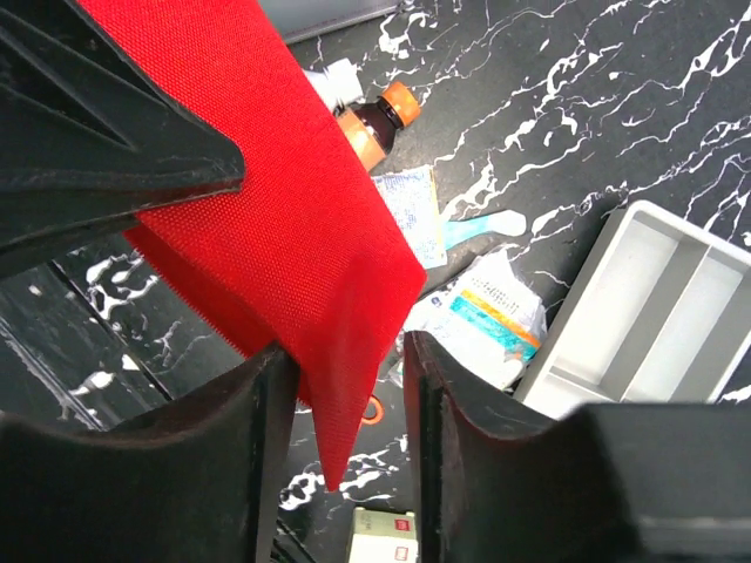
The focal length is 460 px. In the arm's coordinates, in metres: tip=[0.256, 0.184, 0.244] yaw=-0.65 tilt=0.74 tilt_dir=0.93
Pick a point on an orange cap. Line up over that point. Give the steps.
Orange cap: pixel (403, 103)
Going straight down, the gripper lands at: (351, 337)
Error right in the image ≈ 0.029 m
Error up in the image ≈ 0.119 m
Image right, in the arm's axes = (cos(yaw), sin(yaw)) = (cos(-0.65), sin(-0.65)) = (0.796, -0.605)
Image up, in the arm's axes = (-sin(yaw), cos(yaw)) = (0.605, 0.796)
Move = error right × image right + error up × image up = 0.029 × (0.796, -0.605) + 0.119 × (0.605, 0.796) = (0.095, 0.077) m
New position = tip + move = (0.256, 0.184) + (0.095, 0.077) = (0.351, 0.261) m
Length of the move = √(0.095² + 0.077²) = 0.122 m
Lined up before moving (within 0.02 m)? 0.122 ≥ 0.02, so no
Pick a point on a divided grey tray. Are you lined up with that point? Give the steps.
Divided grey tray: pixel (657, 305)
Going straight down, the gripper lands at: (351, 337)
Error right in the image ≈ 0.239 m
Error up in the image ≈ -0.027 m (as if seen from straight overhead; perspective puts the point's pixel above the landing spot)
Image right, in the arm's axes = (cos(yaw), sin(yaw)) = (cos(-0.65), sin(-0.65)) = (0.796, -0.605)
Image up, in the arm's axes = (-sin(yaw), cos(yaw)) = (0.605, 0.796)
Move = error right × image right + error up × image up = 0.239 × (0.796, -0.605) + (-0.027) × (0.605, 0.796) = (0.174, -0.166) m
New position = tip + move = (0.256, 0.184) + (0.174, -0.166) = (0.430, 0.018) m
Length of the move = √(0.174² + (-0.166)²) = 0.240 m
Lined up (within 0.02 m)? 0.240 ≥ 0.02, so no
